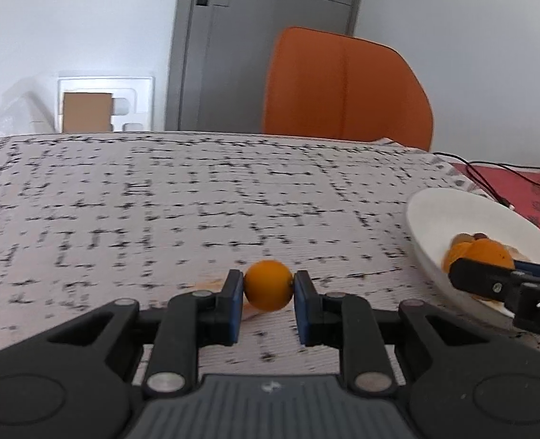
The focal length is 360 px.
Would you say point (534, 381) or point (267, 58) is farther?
point (267, 58)

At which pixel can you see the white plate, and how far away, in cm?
(440, 210), 33.6 cm

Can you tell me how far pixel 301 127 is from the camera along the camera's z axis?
2.290 feet

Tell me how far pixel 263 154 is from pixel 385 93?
520 mm

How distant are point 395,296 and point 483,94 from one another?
0.994 m

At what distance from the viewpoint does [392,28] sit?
130.2cm

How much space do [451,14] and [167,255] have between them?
1274mm

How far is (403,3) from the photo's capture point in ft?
3.967

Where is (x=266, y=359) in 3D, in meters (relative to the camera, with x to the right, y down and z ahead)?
(-0.002, 0.082, 0.197)

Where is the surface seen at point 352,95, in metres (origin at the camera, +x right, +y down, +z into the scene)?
(0.197, -0.293, 0.789)

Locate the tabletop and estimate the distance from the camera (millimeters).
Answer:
(178, 200), 314 millimeters

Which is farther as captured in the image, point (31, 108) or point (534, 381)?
point (31, 108)

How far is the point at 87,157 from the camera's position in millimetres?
357

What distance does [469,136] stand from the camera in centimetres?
100.5

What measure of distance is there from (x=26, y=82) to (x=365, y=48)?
1.470m

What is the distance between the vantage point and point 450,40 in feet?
3.328

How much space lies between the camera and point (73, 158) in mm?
349

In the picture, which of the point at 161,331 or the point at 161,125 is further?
the point at 161,125

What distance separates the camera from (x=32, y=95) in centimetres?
130.9
